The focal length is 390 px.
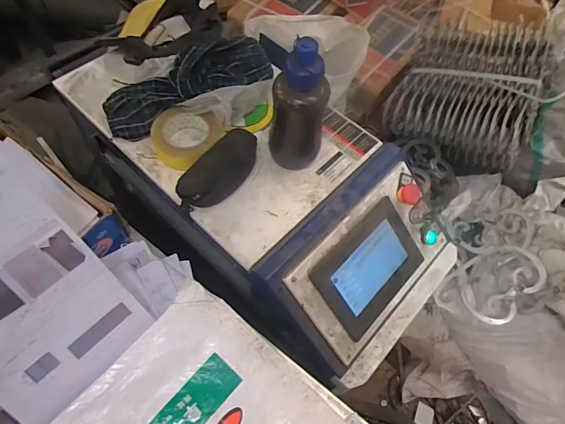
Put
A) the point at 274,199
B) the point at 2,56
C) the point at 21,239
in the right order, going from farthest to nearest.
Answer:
the point at 2,56 → the point at 274,199 → the point at 21,239

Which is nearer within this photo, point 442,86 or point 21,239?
point 21,239

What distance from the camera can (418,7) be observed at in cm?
162.2

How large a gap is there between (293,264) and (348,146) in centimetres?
26.2

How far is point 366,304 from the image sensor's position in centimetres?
64.7

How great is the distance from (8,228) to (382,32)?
1.256 metres

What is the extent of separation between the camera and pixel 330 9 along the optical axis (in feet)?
4.525

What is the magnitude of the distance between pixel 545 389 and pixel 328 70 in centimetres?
99.3

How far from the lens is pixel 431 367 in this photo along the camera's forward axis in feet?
3.730

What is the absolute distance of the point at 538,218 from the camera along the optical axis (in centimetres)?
98.4

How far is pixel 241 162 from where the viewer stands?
0.644 meters

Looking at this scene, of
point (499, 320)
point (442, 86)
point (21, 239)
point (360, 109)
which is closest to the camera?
point (21, 239)

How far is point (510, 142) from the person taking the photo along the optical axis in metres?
0.989

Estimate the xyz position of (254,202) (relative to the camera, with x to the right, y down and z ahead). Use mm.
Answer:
(-47, -17, 664)

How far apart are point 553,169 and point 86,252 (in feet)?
3.655

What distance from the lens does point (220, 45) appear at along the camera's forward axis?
2.411 ft

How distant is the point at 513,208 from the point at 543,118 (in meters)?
0.241

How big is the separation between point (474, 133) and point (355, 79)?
0.424m

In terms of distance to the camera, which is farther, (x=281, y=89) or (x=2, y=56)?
(x=2, y=56)

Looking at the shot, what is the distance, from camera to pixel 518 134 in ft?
3.267

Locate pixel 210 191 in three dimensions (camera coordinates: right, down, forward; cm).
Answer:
(-11.3, -3.2, 61.5)

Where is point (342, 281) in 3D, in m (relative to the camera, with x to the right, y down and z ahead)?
(0.095, 0.111, 0.628)

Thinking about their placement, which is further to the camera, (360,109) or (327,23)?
(360,109)
